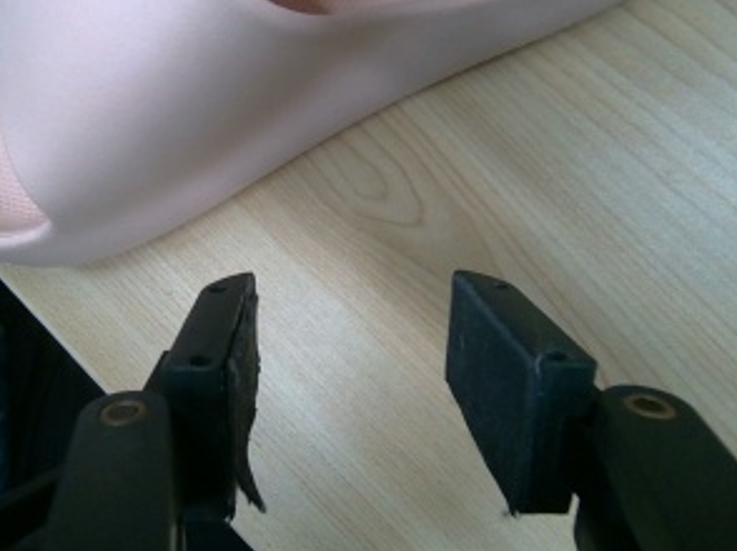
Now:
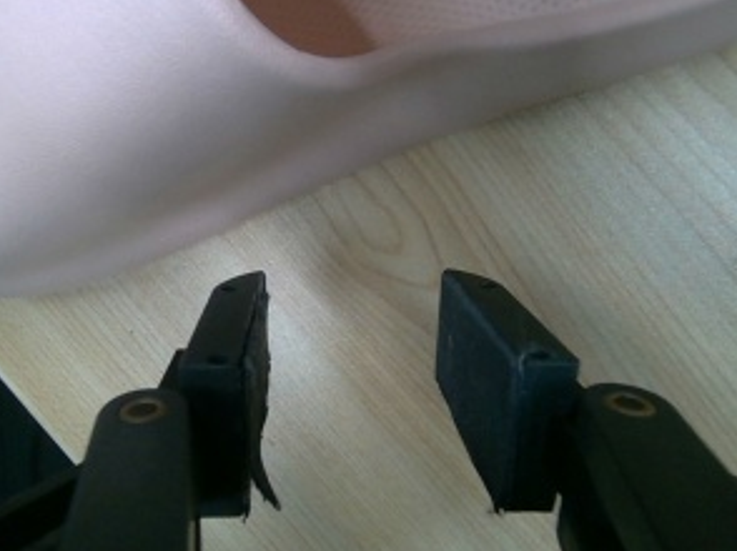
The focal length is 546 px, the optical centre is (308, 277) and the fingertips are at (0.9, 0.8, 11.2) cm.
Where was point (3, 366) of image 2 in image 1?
[65, 335]
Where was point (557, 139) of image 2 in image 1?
[506, 91]
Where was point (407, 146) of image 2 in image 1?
[380, 107]
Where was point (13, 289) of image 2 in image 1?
[76, 249]
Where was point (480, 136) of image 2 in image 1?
[439, 95]
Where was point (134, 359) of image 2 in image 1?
[172, 315]
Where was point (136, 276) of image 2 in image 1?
[169, 243]
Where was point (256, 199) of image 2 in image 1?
[263, 160]
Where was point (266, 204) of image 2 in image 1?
[271, 166]
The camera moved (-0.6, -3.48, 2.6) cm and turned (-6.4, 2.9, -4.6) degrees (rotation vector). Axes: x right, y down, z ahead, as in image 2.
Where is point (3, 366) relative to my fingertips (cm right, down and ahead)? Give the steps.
Same point in image 1: (65, 335)
Lens distortion: small
With the camera's turn undone = (65, 335) rotated by (6.4, -2.9, 4.6) degrees = (31, 253)
Disparity in y = 253 - 366 = -113 px
Pixels from centre = 253 - 277 = -24 px
Depth = (focal length * move down - pixels from centre * move ahead) / disparity = (546 * (-3.48) - (-24) * 2.6) / (-113) = (-1900.08 - (-62.4)) / (-113) = -1837.68 / (-113) = 16.3 cm
Right of the camera = (x - centre x) * depth / focal length = (3 - 308) * 16.3 / 546 = -9.1 cm
Down from the camera = (y - centre y) * depth / focal length = (366 - 277) * 16.3 / 546 = 2.7 cm
Offset = (right, down, depth) - fingertips = (-9.1, 2.7, 16.3) - (0.9, 0.8, 11.2) = (-10.0, 1.9, 5.1) cm
Between the fingers? no
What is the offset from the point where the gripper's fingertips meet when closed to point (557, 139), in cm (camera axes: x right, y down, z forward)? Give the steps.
Same point in image 1: (506, 91)
Lens distortion: small
With the camera's turn undone = (506, 91) rotated by (6.4, -2.9, 4.6) degrees = (500, 40)
Disparity in y = 40 - 139 = -99 px
Pixels from centre = 40 - 277 = -237 px
Depth = (focal length * move down - pixels from centre * move ahead) / disparity = (546 * (-3.48) - (-237) * 2.6) / (-99) = (-1900.08 - (-616.2)) / (-99) = -1283.88 / (-99) = 13.0 cm
Right of the camera = (x - centre x) * depth / focal length = (557 - 308) * 13.0 / 546 = 5.9 cm
Down from the camera = (y - centre y) * depth / focal length = (139 - 277) * 13.0 / 546 = -3.3 cm
Offset = (right, down, depth) - fingertips = (5.9, -3.3, 13.0) - (0.9, 0.8, 11.2) = (5.0, -4.1, 1.8) cm
Between the fingers? no
